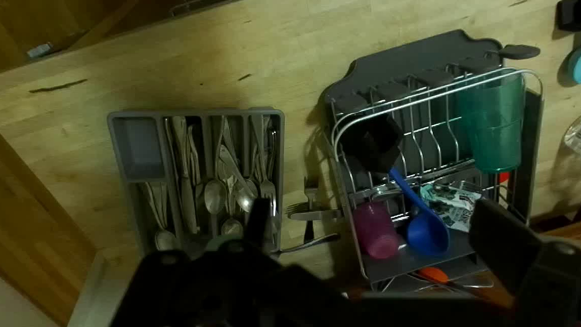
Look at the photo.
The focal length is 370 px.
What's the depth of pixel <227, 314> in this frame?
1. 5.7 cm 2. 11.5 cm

2

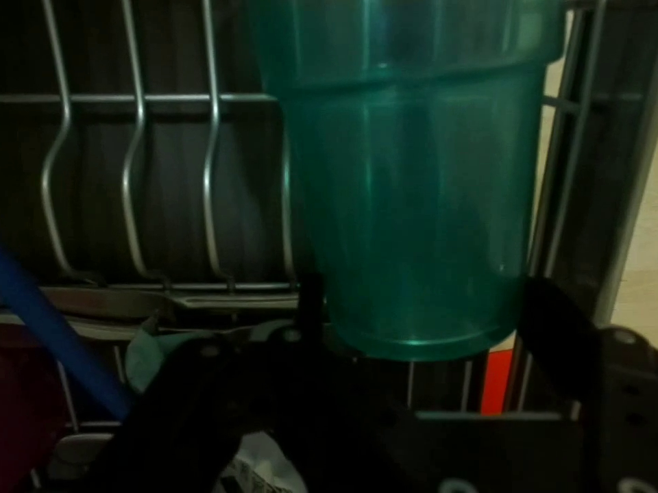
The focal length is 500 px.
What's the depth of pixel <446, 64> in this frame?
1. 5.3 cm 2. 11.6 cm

2

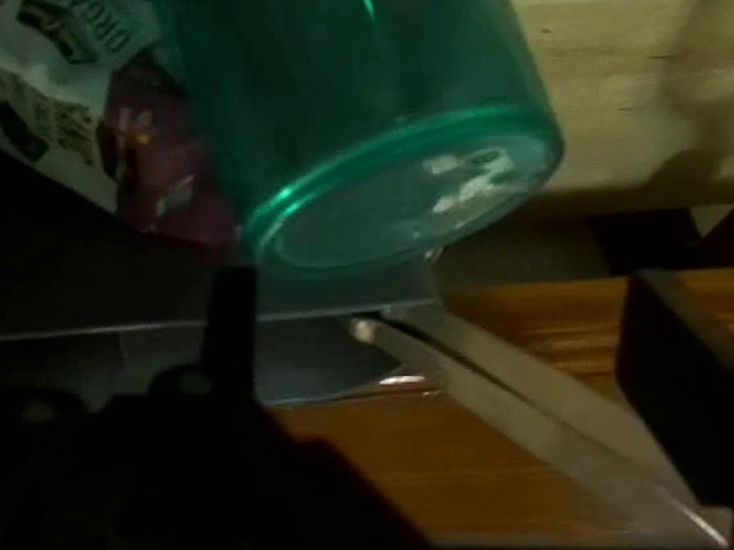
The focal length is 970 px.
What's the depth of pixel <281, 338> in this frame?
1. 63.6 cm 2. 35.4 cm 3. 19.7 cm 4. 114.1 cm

2

